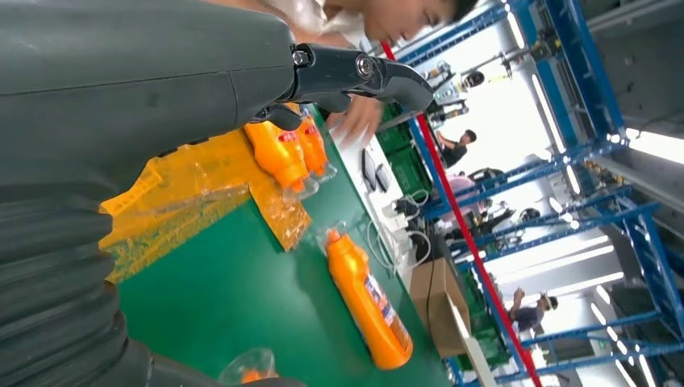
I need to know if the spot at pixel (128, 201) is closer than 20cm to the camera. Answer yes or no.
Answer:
No
